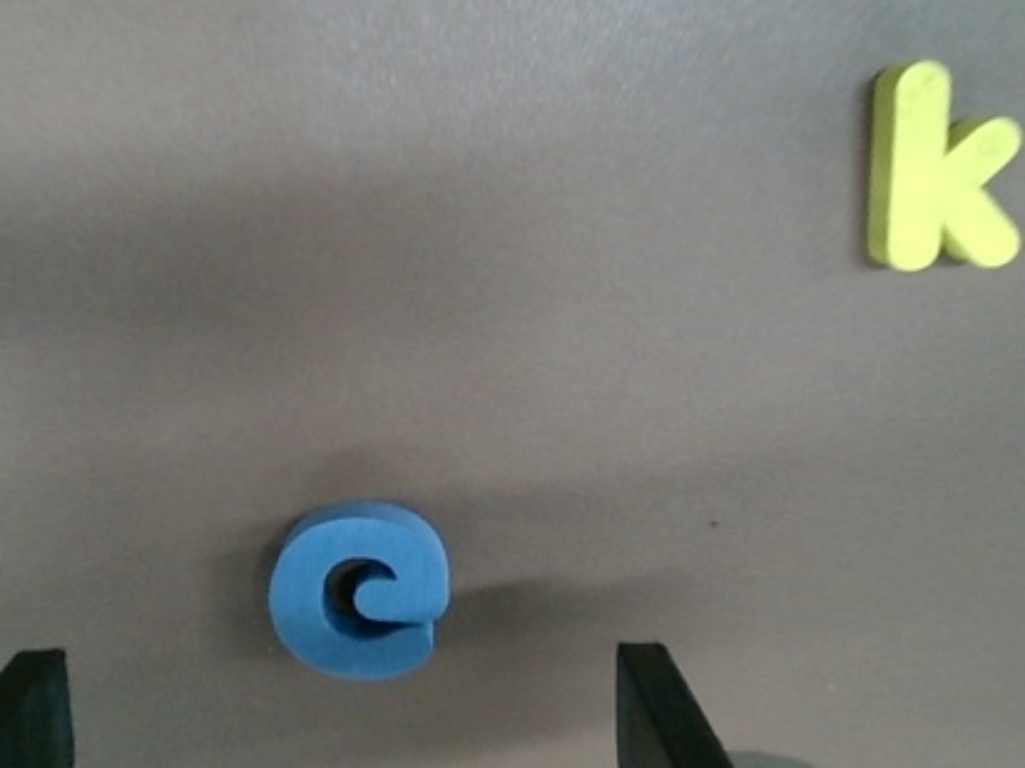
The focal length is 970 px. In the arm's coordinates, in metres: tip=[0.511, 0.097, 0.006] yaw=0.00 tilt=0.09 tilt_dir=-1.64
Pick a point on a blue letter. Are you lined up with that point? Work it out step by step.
Blue letter: pixel (359, 590)
Where the gripper would land: (344, 651)
Gap right in the picture ≈ 0.003 m
Gap up in the picture ≈ 0.012 m
Picture right, in the arm's axes = (cos(yaw), sin(yaw)) = (cos(0.00), sin(0.00)) = (1.000, 0.000)
Picture up, in the arm's axes = (-sin(yaw), cos(yaw)) = (0.000, 1.000)
Move = gap right × picture right + gap up × picture up = 0.003 × (1.000, 0.000) + 0.012 × (0.000, 1.000) = (0.003, 0.012) m
New position = tip + move = (0.511, 0.097) + (0.003, 0.012) = (0.514, 0.109) m
Distance to move = √(0.003² + 0.012²) = 0.012 m
Lined up (within 0.02 m)? 0.012 < 0.02, so yes
